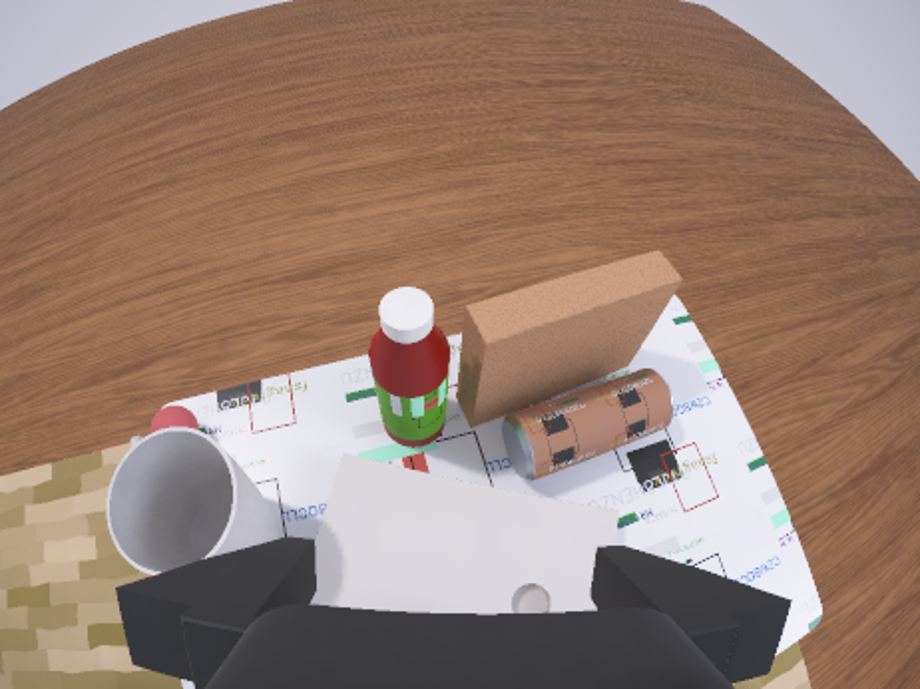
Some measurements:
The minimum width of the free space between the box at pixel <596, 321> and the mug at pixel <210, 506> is 16.2 cm.
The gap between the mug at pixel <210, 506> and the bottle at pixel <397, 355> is 10.2 cm.
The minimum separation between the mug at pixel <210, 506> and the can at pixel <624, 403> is 18.1 cm.
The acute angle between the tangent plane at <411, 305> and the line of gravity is 90 deg.
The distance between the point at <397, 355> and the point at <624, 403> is 17.7 cm.
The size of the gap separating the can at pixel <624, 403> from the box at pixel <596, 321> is 1.1 cm.
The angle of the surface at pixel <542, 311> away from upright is 89 deg.
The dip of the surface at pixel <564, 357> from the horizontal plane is 90 deg.
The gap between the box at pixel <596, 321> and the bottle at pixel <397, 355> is 1.3 cm.
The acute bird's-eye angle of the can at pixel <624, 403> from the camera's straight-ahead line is 65 deg.
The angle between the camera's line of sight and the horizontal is 57 deg.
